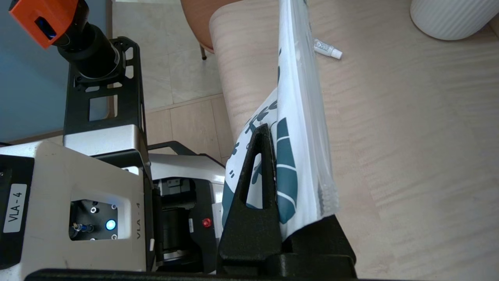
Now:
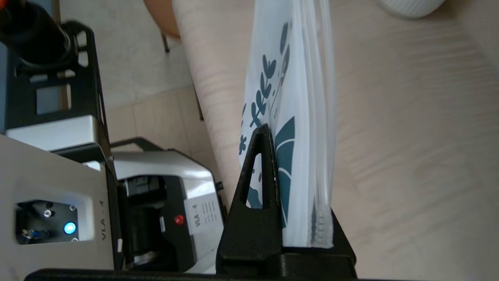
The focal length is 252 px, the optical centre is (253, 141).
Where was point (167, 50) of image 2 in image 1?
[204, 58]
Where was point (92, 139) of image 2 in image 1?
[133, 146]
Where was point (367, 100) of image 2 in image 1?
[394, 126]
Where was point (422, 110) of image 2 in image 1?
[454, 138]
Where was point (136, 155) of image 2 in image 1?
[171, 158]
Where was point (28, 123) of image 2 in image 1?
[81, 129]
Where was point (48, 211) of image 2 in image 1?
[94, 208]
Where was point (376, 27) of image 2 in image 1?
[409, 49]
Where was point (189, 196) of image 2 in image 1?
[217, 201]
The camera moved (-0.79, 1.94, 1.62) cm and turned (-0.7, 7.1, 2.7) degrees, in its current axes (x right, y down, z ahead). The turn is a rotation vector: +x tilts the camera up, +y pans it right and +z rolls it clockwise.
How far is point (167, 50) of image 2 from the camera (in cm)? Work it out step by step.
Same point in image 1: (204, 58)
Lens distortion: small
Corrected for the turn = (204, 58) rotated by (0.7, -7.1, -2.7) degrees = (166, 55)
Shift in y = 55 - 50 = 5 px, too small to triangulate
Depth ≈ 136.0 cm
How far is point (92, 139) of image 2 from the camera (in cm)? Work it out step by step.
Same point in image 1: (133, 146)
Lens distortion: small
Corrected for the turn = (133, 146) rotated by (0.7, -7.1, -2.7) degrees = (92, 150)
Shift in y = 150 - 139 = 11 px
Pixels from centre = 150 - 141 = 9 px
Depth = (focal length · move down - pixels from centre · move ahead) / shift = (252 · 1.94 - 9 · 1.62) / 11 = (488.88 - 14.58) / 11 = 474.3 / 11 = 43.1 cm
